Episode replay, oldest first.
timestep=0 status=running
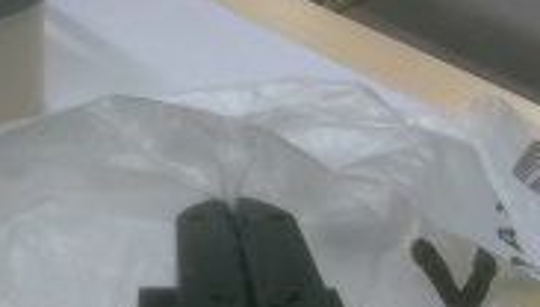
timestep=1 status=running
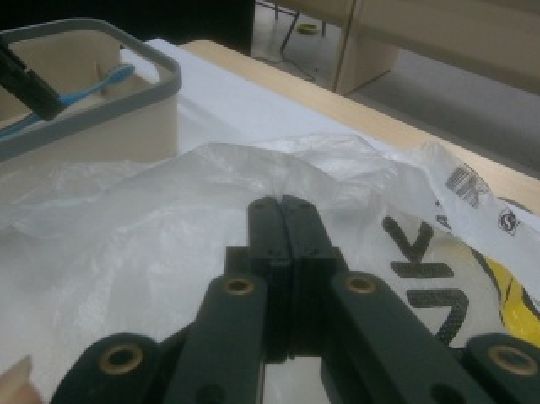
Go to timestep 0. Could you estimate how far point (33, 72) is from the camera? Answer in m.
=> 0.339
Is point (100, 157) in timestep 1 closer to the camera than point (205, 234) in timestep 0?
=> nope
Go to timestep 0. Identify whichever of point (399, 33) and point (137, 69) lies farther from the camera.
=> point (399, 33)
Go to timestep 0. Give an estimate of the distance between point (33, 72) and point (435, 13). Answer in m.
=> 1.951
